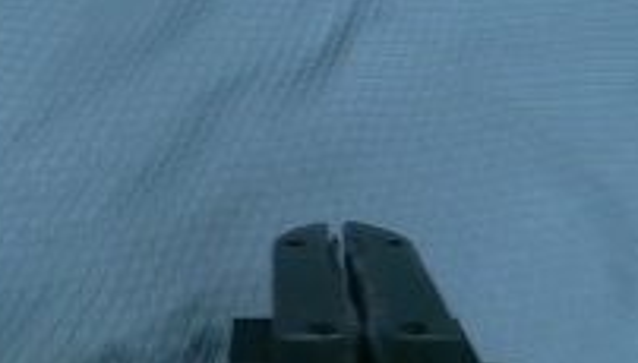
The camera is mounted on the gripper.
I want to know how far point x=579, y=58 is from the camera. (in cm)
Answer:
~16.4cm
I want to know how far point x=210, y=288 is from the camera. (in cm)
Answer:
~10.7cm
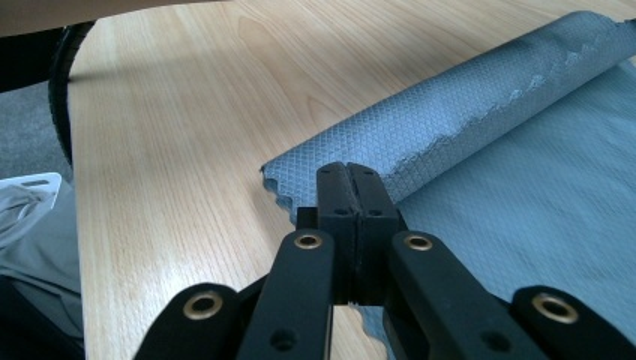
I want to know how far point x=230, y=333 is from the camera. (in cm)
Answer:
~5.4cm
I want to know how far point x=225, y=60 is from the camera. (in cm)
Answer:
~23.9cm
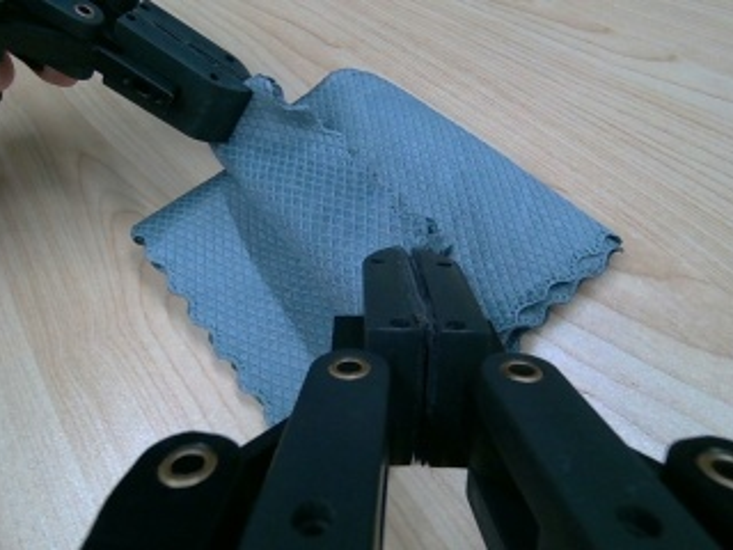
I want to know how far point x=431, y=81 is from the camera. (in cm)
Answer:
~22.2cm
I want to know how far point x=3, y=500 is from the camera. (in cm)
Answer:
~13.6cm
